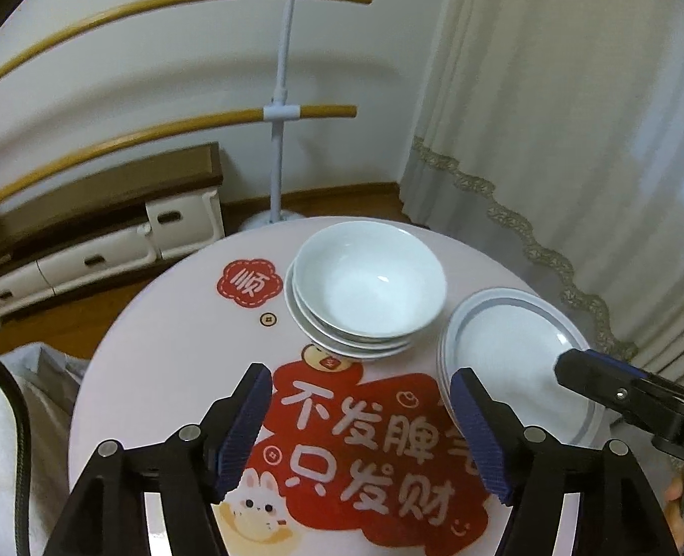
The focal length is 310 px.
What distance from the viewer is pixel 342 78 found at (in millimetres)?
1177

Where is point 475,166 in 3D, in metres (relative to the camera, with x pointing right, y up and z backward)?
(0.519, 0.445, -1.085)

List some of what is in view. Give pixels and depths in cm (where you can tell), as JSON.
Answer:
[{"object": "low white cabinet", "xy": [98, 251], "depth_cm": 90.7}, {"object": "grey rim band", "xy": [496, 301]}, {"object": "white curtain", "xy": [585, 140], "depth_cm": 63.4}, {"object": "round pink table", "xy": [158, 341], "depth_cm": 25.9}]

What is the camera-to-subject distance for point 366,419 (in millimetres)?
236

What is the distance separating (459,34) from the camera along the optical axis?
0.883 metres

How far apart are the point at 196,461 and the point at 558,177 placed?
1.067 m

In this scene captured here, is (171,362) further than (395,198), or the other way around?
(395,198)

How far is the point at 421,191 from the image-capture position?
4.519ft

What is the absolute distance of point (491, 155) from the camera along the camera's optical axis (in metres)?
1.001

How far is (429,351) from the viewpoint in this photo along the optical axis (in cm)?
28.8

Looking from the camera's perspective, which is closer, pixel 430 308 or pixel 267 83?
pixel 430 308

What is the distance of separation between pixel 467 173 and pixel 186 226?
111.1 cm

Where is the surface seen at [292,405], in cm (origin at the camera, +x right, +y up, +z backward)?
(-4.2, -10.4, -23.8)

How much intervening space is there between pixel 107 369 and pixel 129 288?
1073 mm

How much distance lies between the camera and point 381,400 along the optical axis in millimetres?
249

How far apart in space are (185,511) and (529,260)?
1.135 m

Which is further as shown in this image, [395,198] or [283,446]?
[395,198]

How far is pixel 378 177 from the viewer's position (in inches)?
65.81
